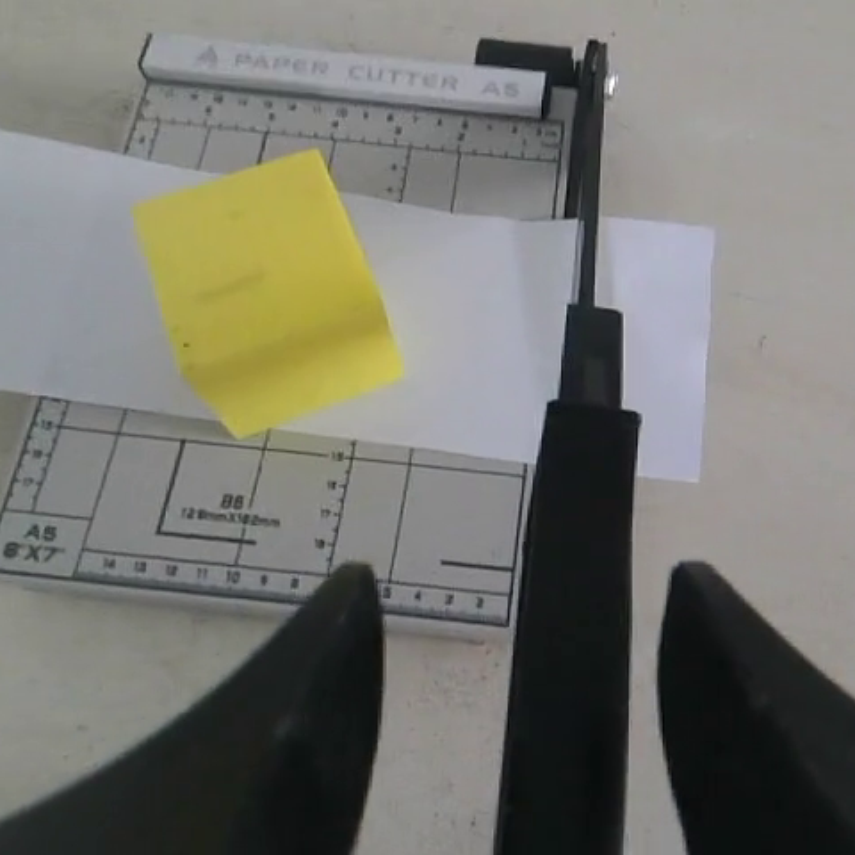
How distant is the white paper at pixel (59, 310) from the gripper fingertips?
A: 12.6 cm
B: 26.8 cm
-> B
